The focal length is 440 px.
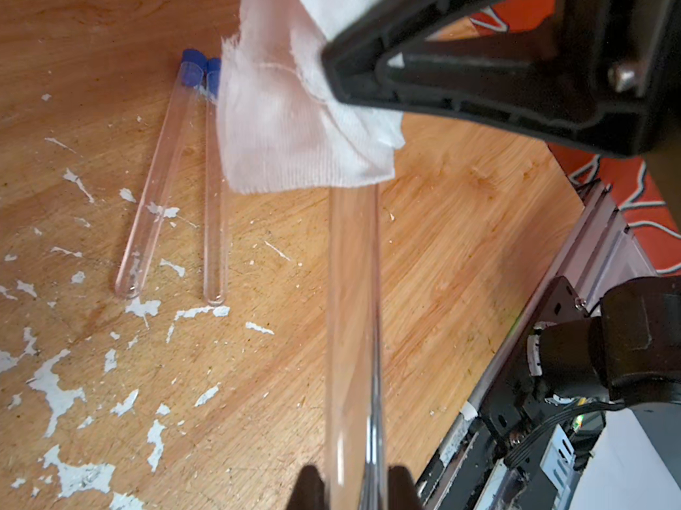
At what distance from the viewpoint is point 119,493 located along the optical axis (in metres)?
0.222

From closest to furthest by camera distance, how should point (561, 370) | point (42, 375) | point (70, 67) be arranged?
point (42, 375) < point (70, 67) < point (561, 370)

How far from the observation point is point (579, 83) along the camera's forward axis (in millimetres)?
106

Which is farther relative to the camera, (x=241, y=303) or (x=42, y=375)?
(x=241, y=303)

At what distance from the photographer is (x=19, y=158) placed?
239 mm

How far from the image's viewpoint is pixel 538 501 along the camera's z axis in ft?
1.198

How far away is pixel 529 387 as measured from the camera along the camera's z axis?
39.2cm

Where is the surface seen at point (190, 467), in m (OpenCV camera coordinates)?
(-0.079, 0.105, 0.241)

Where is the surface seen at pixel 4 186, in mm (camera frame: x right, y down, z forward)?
(-171, -33, 232)

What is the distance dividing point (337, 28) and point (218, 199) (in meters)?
0.204

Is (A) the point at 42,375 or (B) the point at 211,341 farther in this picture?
(B) the point at 211,341

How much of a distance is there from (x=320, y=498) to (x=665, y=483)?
0.565 metres

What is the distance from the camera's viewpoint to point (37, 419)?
0.214 meters

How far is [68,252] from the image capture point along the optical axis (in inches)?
9.38

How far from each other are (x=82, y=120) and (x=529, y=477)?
409mm

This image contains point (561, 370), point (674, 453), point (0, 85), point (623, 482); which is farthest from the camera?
point (674, 453)

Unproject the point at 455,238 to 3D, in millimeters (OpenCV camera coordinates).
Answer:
(108, -16, 406)

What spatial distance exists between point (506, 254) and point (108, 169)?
1.169ft

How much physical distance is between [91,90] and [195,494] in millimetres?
225

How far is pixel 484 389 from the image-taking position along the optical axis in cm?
37.2

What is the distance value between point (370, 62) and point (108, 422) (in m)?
0.211

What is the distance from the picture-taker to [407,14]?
3.70 inches
